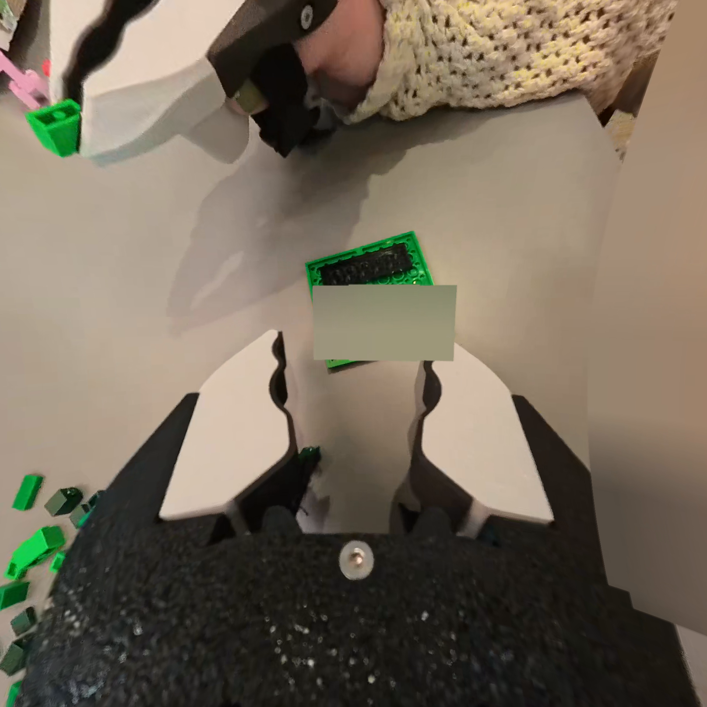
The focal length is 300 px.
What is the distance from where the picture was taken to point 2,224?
22.0 centimetres

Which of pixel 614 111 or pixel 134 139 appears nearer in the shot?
pixel 134 139

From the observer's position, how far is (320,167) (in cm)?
19.6

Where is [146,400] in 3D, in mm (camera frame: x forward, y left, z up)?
(164, 115, -26)

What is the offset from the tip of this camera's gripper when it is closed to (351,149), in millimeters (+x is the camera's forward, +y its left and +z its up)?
(53, 2, 127)

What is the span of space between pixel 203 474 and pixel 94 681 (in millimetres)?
33

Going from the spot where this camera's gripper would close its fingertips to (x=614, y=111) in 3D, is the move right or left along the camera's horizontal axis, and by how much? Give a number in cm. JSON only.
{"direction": "right", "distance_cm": 18.0}

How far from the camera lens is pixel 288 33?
104 millimetres

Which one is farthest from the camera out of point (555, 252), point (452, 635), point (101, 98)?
point (555, 252)

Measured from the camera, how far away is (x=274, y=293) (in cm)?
17.3

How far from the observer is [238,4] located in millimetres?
96

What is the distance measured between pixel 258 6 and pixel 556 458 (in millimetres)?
161

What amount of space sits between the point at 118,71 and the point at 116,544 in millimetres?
137

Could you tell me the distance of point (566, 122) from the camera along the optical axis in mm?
180

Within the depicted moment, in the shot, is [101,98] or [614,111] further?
[614,111]

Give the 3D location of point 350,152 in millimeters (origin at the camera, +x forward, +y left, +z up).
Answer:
(197, 2, 133)

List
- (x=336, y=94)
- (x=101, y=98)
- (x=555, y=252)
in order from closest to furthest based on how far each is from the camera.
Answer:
(x=101, y=98), (x=555, y=252), (x=336, y=94)

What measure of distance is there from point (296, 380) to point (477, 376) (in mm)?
92

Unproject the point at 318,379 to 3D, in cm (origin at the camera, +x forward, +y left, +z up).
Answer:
(15.5, 1.8, -1.4)

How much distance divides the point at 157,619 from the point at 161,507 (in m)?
0.022

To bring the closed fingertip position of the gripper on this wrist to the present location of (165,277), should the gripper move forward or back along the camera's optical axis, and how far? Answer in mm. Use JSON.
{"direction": "forward", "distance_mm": 43}

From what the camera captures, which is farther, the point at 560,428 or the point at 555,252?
the point at 555,252

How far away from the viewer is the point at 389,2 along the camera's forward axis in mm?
140

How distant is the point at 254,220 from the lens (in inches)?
7.51

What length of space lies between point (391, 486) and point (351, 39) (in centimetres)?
20.8

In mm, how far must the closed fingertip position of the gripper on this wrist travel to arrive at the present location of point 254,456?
84

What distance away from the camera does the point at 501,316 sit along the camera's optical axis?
15.2cm
